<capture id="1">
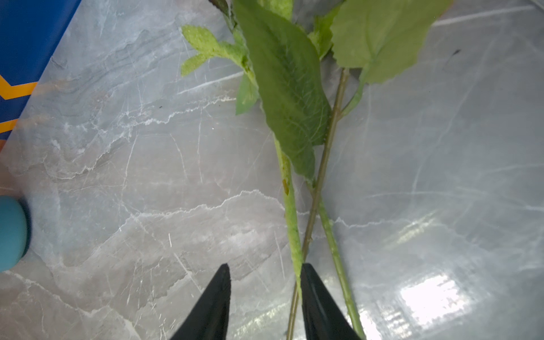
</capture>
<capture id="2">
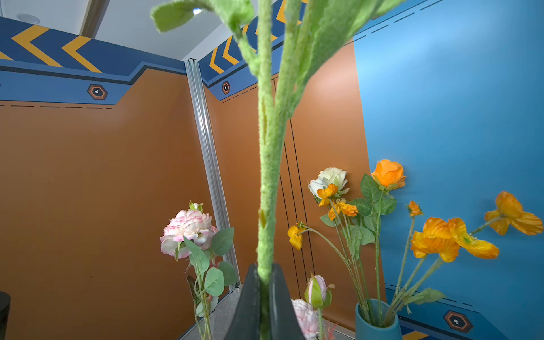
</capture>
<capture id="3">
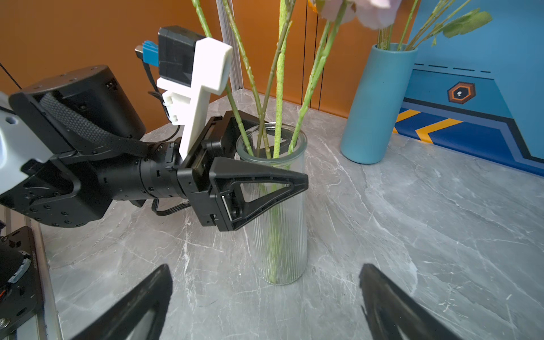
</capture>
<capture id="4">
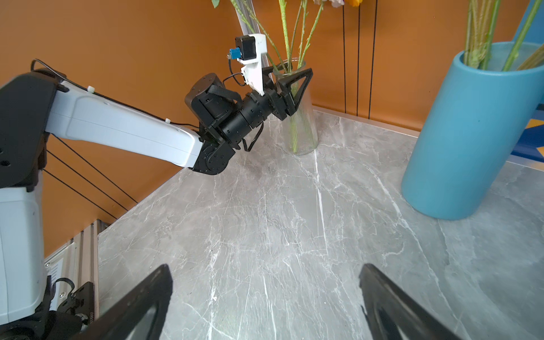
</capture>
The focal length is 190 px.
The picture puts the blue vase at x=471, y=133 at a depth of 20.8 cm.
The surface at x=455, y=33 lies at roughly 32.2 cm from the camera.
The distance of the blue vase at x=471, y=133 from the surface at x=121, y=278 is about 63.5 cm.
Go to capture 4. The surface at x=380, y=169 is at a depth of 39.8 cm.
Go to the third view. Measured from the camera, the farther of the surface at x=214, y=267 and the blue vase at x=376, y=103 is the blue vase at x=376, y=103.
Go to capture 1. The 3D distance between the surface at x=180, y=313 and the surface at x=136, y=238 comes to 8.1 cm.
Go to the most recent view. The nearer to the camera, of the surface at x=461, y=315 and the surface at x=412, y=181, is the surface at x=461, y=315.
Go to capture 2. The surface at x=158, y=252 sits 67.0 cm from the camera.
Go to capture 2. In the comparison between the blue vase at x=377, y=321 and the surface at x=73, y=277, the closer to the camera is the blue vase at x=377, y=321.
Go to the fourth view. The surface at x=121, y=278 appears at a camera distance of 41.6 cm.
